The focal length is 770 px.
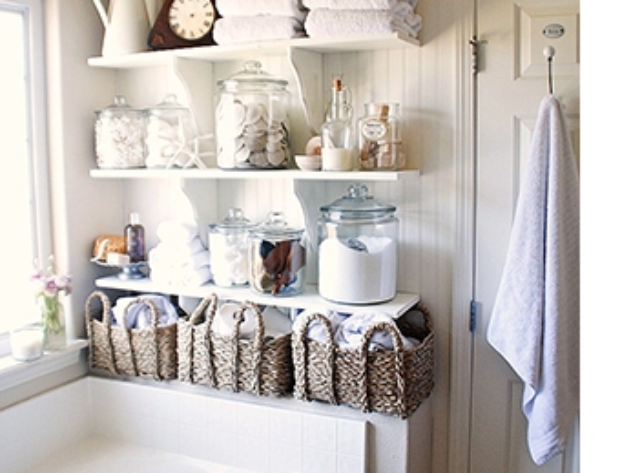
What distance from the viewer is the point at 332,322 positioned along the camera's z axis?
83.4 inches

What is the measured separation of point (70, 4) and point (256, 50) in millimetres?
649

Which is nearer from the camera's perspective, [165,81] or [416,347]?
[416,347]

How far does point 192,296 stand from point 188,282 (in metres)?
0.06

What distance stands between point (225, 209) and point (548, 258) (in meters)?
1.02

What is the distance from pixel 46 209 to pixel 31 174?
4.6 inches

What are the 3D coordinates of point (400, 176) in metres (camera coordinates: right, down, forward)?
(0.22, -0.16, 2.04)

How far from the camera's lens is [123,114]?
2.38m

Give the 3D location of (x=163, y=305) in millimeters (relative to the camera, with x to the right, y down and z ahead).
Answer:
(-473, 215, 2382)

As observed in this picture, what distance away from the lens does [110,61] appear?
7.77 feet

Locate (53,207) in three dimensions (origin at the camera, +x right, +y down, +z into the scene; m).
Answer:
(-0.83, -0.09, 2.41)

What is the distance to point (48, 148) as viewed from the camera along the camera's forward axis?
7.83ft

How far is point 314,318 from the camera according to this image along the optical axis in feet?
6.89

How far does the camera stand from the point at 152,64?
8.06 ft

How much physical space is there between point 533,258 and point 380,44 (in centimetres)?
70

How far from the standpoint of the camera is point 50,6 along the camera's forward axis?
232cm

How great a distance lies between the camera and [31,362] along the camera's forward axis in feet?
7.41

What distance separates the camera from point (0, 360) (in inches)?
88.3

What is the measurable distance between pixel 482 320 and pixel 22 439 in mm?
1376
